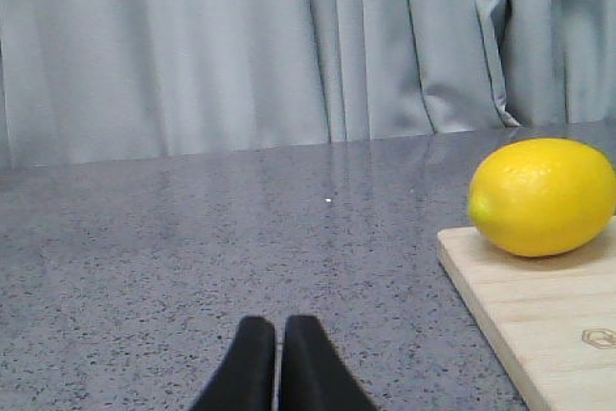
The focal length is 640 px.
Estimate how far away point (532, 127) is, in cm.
71.8
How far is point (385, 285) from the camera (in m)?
0.385
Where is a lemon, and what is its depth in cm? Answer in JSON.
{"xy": [544, 194], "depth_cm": 33.3}
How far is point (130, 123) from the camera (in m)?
0.735
